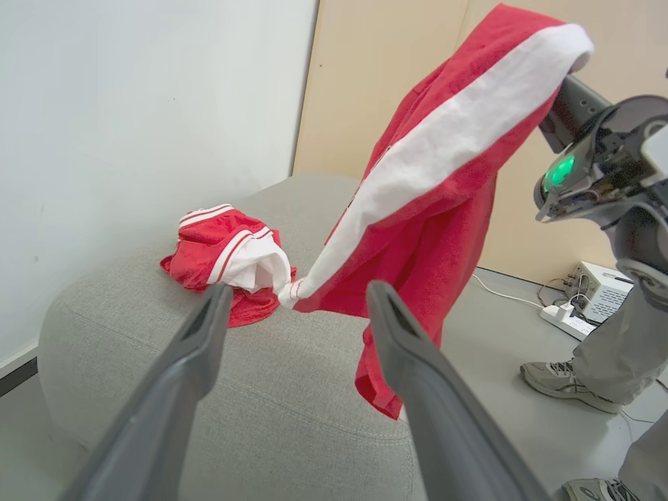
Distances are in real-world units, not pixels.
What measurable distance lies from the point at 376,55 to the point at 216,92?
2.285ft

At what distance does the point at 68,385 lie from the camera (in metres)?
0.405

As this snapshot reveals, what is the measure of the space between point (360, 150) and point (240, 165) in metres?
0.541

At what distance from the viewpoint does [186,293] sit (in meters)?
0.449

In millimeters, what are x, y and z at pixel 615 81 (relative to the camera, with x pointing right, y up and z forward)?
(984, 592, 1287)

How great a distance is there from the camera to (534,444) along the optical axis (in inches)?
31.80

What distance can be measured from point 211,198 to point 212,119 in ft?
0.828

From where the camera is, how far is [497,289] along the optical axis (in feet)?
4.879

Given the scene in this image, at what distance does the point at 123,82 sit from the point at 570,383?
4.282 ft

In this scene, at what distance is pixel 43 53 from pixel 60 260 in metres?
0.384

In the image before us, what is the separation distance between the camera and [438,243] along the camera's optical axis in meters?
0.227

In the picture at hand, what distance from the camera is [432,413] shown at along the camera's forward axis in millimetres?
69

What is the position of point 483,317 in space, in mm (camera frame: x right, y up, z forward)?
(533, -243, 1276)

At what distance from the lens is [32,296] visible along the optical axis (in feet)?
1.937

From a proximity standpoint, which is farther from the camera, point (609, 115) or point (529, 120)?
point (609, 115)

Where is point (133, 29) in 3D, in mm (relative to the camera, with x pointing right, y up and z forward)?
(-410, 459, 658)

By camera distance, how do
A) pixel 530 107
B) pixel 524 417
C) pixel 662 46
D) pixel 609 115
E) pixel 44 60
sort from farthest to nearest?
pixel 662 46
pixel 524 417
pixel 44 60
pixel 609 115
pixel 530 107

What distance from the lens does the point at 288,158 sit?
5.442 ft

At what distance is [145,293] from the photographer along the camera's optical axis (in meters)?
0.439

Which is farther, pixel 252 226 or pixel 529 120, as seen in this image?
pixel 252 226

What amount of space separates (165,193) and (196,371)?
3.086 feet

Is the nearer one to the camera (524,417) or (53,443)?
(53,443)

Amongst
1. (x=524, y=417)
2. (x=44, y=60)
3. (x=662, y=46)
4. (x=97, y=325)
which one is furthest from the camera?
(x=662, y=46)
